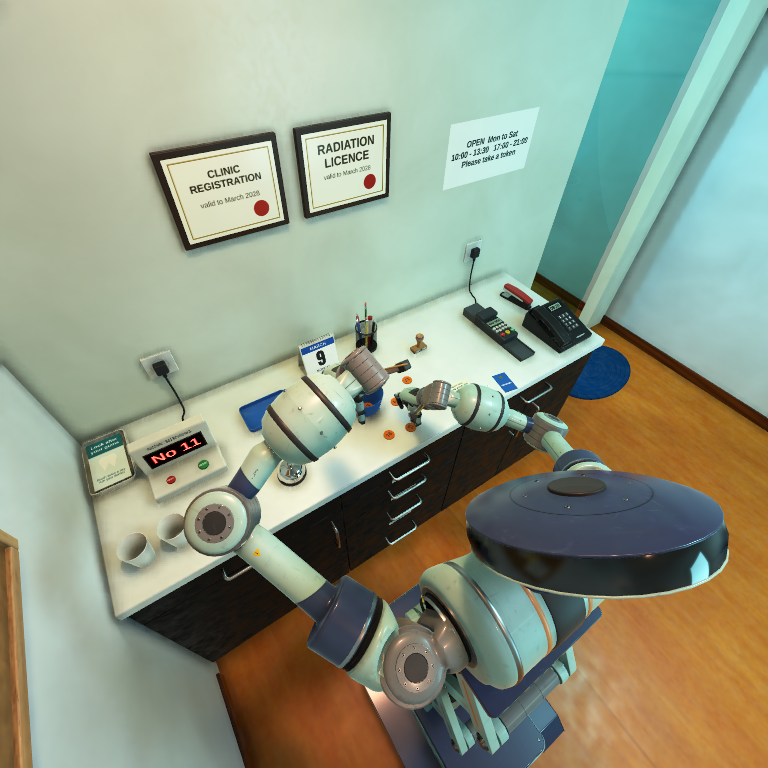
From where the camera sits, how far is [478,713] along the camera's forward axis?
772 mm

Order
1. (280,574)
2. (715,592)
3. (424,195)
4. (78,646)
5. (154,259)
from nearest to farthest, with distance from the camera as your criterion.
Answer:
(280,574)
(78,646)
(154,259)
(424,195)
(715,592)

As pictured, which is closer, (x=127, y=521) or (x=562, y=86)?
(x=127, y=521)

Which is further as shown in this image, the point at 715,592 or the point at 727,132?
the point at 727,132

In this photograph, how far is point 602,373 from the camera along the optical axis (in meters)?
2.706

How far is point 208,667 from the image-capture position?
4.849 ft

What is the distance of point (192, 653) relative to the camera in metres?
1.376

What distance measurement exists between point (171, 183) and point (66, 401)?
68.2 centimetres

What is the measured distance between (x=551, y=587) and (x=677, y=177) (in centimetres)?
278.8

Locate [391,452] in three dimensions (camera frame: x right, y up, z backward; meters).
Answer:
(0.023, -0.210, -1.246)

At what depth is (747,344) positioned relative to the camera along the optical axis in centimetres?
233.7

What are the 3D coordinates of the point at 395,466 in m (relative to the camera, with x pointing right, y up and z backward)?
(0.037, -0.268, -1.319)

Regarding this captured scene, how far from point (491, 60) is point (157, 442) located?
1.448 meters

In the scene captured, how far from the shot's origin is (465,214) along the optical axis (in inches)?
60.94

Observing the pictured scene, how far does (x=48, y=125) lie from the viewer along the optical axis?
0.775 meters

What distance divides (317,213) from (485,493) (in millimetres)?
965

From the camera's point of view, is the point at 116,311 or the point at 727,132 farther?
the point at 727,132

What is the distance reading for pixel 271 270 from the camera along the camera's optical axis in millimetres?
1238

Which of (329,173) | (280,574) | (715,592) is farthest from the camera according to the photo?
(715,592)

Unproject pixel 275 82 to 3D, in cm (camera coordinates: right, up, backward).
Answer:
(-24.9, 69.3, -93.5)

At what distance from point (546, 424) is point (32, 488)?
3.911 ft

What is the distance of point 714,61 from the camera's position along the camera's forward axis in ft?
6.040

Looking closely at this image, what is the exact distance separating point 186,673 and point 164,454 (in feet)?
2.275
